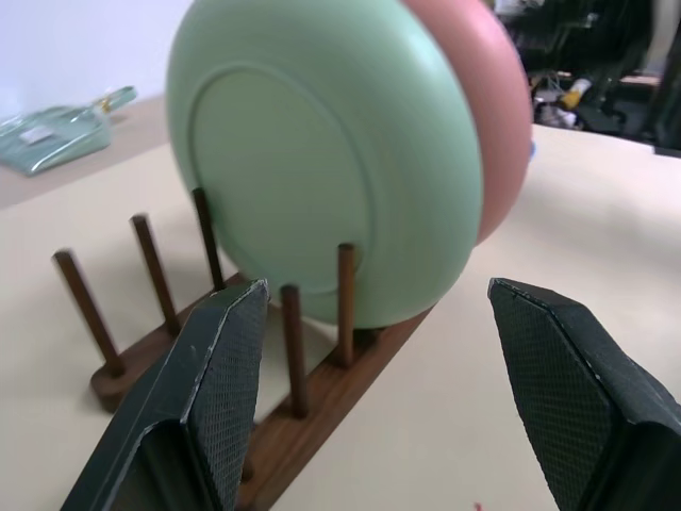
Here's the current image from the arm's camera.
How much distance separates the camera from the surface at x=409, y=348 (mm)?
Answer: 263 millimeters.
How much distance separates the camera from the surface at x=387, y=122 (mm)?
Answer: 157 millimeters.
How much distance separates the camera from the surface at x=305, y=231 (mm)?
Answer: 213 millimeters.
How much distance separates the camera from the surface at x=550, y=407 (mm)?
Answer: 75 millimeters.
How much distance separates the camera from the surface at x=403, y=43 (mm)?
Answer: 146 millimeters.
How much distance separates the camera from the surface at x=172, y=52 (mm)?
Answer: 211 millimeters.
